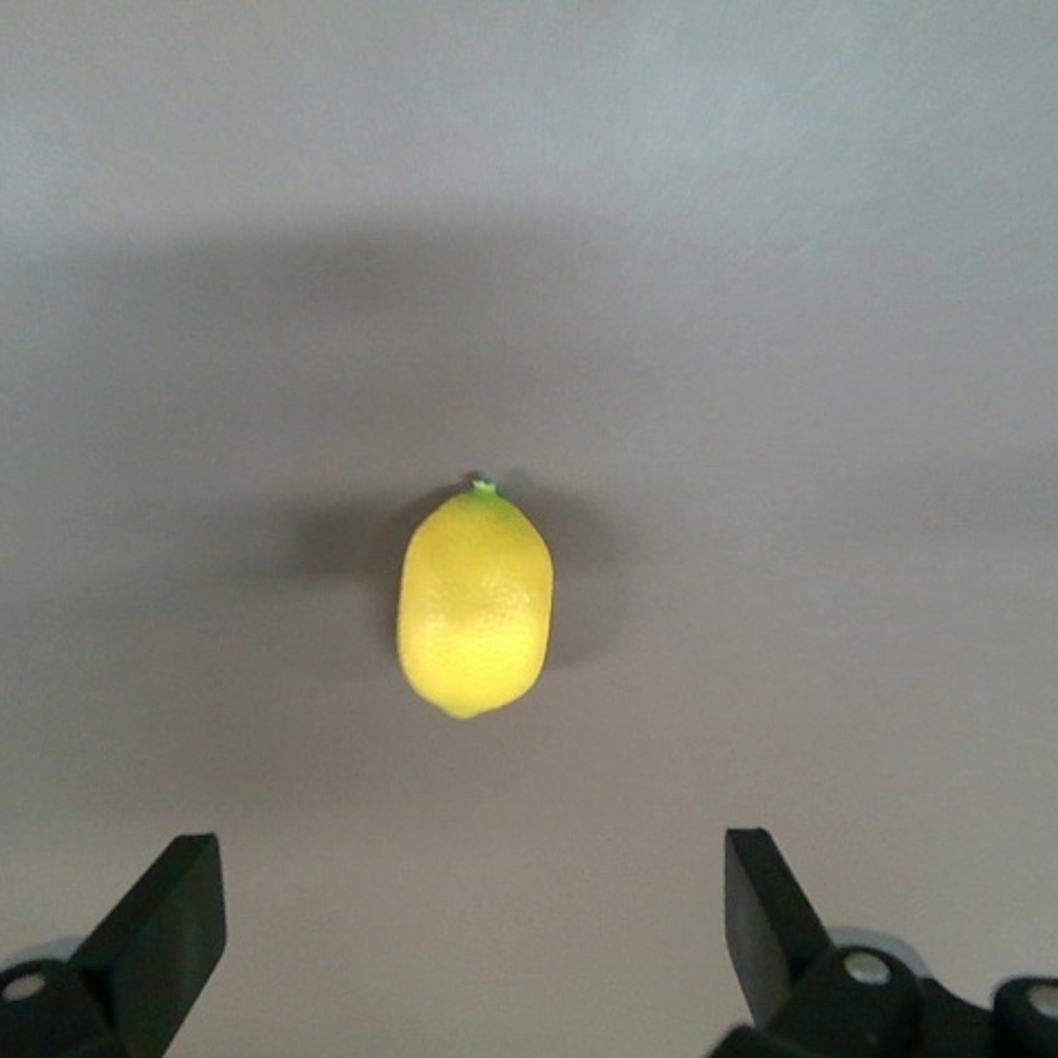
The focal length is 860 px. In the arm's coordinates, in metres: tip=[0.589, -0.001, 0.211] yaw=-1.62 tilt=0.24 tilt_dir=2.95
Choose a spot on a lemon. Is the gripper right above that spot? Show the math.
Lemon: pixel (474, 605)
Spot straight below the gripper: (515, 527)
Error right in the picture ≈ -0.014 m
Error up in the picture ≈ -0.021 m
Picture right, in the arm's axes = (cos(yaw), sin(yaw)) = (cos(-1.62), sin(-1.62)) = (-0.049, -0.999)
Picture up, in the arm's axes = (-sin(yaw), cos(yaw)) = (0.999, -0.049)
Move = error right × picture right + error up × picture up = -0.014 × (-0.049, -0.999) + (-0.021) × (0.999, -0.049) = (-0.020, 0.015) m
Goal = tip + move = (0.589, -0.001) + (-0.020, 0.015) = (0.569, 0.014) m
Distance to move = √((-0.020)² + 0.015²) = 0.025 m
Lined up (within 0.02 m)? 0.025 ≥ 0.02, so no
